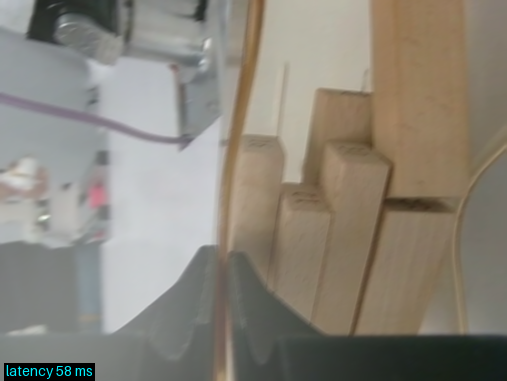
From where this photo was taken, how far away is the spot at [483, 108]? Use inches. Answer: Around 7.0in
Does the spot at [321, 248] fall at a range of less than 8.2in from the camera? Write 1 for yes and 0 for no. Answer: 1
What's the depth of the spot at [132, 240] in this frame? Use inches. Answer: Around 26.6in
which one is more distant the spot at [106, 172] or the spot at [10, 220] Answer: The spot at [10, 220]
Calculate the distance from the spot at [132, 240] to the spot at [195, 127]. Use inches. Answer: Around 11.8in
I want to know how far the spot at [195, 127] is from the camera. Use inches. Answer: Around 17.6in
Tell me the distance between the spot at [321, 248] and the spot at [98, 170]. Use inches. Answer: Around 35.1in
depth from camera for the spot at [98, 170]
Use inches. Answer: Around 37.2in
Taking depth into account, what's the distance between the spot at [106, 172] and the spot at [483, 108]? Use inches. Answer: Around 31.3in
